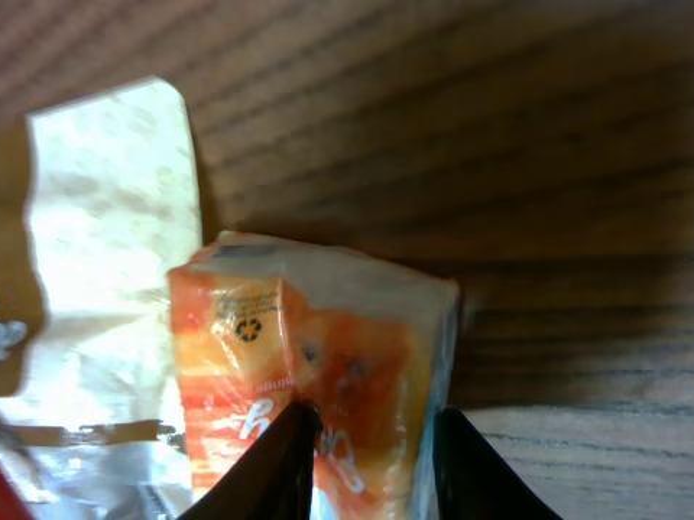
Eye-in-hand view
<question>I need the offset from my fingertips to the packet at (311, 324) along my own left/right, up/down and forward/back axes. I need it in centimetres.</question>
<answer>That's 1.1cm to the left, 2.7cm up and 0.3cm back.</answer>
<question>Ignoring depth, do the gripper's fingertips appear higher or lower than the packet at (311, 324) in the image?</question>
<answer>The gripper's fingertips are lower in the image.</answer>
